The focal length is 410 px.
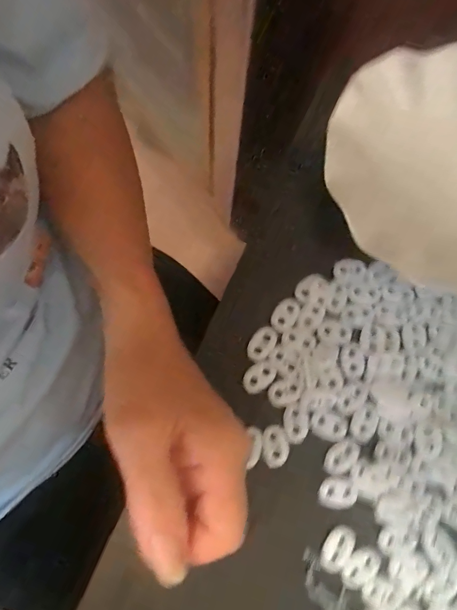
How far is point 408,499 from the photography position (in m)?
0.24

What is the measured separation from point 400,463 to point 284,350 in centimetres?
9.7

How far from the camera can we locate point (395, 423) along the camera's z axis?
256mm

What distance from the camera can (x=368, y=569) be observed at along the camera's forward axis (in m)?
0.23

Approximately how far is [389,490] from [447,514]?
0.04 m

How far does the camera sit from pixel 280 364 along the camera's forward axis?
25.9 centimetres

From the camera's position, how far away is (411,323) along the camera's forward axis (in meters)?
0.27

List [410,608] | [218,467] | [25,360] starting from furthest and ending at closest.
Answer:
1. [25,360]
2. [410,608]
3. [218,467]

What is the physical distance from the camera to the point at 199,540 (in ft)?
0.59

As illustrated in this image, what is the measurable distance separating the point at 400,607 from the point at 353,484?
70mm

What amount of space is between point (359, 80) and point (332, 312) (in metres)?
0.17

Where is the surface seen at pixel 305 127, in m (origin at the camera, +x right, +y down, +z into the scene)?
(0.050, -0.116, 0.266)

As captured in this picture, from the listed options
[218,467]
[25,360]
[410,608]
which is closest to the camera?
[218,467]

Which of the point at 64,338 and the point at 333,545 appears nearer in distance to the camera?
the point at 333,545

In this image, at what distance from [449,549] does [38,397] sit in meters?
0.28

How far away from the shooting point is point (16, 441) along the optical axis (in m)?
0.29

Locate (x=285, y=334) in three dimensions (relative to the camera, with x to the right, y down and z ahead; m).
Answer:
(0.037, 0.019, 0.265)

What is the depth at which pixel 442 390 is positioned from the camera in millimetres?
262

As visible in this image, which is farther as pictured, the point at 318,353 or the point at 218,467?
the point at 318,353

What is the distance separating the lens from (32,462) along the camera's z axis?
31.2 cm

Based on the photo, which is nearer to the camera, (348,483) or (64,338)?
(348,483)

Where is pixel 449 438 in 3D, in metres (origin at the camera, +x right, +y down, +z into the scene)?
(0.135, 0.082, 0.248)

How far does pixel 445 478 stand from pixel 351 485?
0.190 feet
